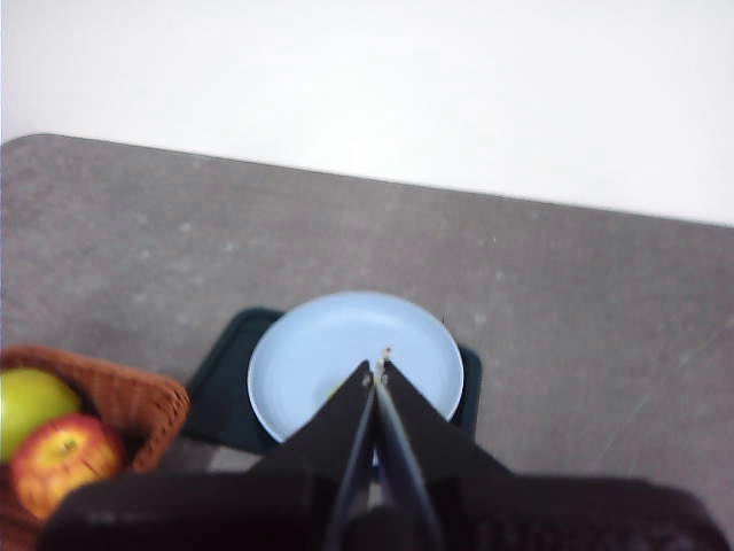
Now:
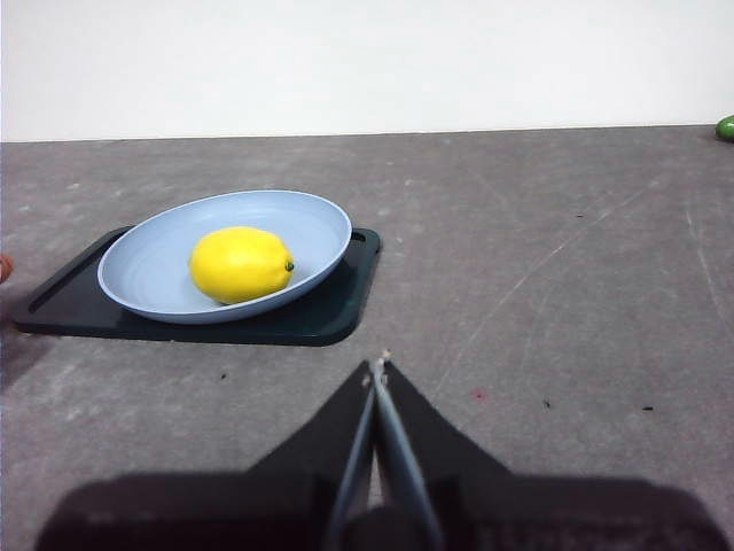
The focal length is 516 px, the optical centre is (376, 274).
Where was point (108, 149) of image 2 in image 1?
[206, 172]
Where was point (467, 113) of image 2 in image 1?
[556, 186]
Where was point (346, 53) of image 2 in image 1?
[449, 116]
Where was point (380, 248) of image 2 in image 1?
[480, 375]
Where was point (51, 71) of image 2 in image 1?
[154, 86]
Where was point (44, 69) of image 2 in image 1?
[147, 82]
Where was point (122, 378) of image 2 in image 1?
hidden
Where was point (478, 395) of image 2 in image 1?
out of view
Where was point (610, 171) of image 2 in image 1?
[692, 294]
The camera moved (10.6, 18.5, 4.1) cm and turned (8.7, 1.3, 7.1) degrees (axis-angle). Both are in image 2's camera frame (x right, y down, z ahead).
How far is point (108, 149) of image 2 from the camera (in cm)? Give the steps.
In image 1: (206, 172)
Lens distortion: small
Corrected for the turn = (206, 172) rotated by (-8.7, -1.3, -7.1) degrees = (189, 273)
Disparity in y = 273 - 149 = 124 px
Pixels from centre = 273 - 274 = -1 px
Depth = (focal length * move down - pixels from centre * move ahead) / disparity = (516 * 18.5 - (-1) * 4.1) / 124 = (9546 - (-4.1)) / 124 = 9550.1 / 124 = 77.0 cm
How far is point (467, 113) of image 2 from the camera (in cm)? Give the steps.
In image 1: (556, 186)
Lens distortion: small
Corrected for the turn = (556, 186) rotated by (-8.7, -1.3, -7.1) degrees = (533, 245)
Disparity in y = 245 - 113 = 132 px
Pixels from centre = 245 - 274 = -29 px
Depth = (focal length * move down - pixels from centre * move ahead) / disparity = (516 * 18.5 - (-29) * 4.1) / 132 = (9546 - (-118.9)) / 132 = 9664.9 / 132 = 73.2 cm
